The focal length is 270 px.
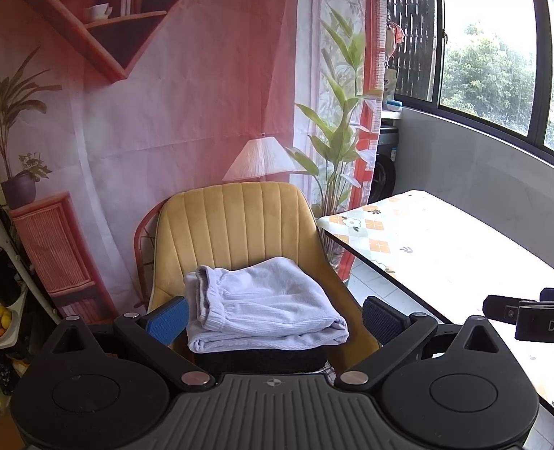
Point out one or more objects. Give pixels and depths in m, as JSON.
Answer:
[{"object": "flower-checked cloth", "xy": [442, 243], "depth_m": 0.680}, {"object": "yellow chair", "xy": [241, 221], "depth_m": 0.707}, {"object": "printed backdrop", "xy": [154, 98], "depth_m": 0.542}]

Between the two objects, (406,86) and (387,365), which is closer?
(387,365)

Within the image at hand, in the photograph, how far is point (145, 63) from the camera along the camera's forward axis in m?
0.487

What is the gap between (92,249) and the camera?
61.4 centimetres

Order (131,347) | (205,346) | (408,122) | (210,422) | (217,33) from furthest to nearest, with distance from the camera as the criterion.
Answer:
1. (408,122)
2. (217,33)
3. (205,346)
4. (131,347)
5. (210,422)

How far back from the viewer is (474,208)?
4.242ft

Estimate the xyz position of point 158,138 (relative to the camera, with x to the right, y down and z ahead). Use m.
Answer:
(-0.289, -0.213, 0.596)

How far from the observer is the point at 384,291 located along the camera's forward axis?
1.465 meters

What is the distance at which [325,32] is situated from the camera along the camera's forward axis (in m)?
0.646

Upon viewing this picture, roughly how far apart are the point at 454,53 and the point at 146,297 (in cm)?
210.6

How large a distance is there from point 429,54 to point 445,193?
3.153ft

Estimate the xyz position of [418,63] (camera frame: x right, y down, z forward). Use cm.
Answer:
(97.4, -112.0, 143.0)

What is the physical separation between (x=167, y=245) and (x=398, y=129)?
1.617 metres

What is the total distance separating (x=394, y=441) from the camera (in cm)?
3.6

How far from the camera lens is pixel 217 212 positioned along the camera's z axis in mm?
686

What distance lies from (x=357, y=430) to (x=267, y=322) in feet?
1.568

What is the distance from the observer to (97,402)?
0.041 m

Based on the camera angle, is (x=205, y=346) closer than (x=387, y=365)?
No
